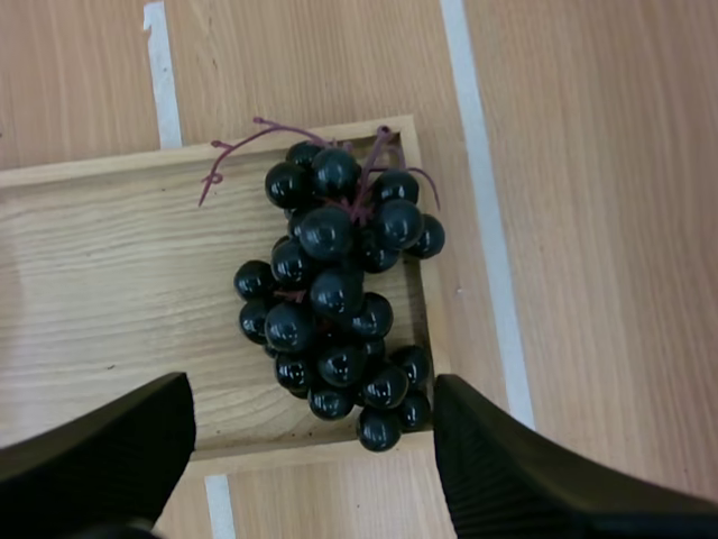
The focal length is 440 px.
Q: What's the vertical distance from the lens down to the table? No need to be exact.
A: 0.23m
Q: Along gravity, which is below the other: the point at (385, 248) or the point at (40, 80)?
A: the point at (40, 80)
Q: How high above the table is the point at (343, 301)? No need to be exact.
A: 0.07m
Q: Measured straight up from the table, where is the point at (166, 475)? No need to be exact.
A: 0.13m
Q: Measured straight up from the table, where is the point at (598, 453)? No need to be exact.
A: 0.00m
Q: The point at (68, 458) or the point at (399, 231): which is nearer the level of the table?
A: the point at (399, 231)
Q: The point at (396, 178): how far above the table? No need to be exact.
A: 0.05m
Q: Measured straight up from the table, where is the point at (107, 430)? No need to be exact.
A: 0.15m
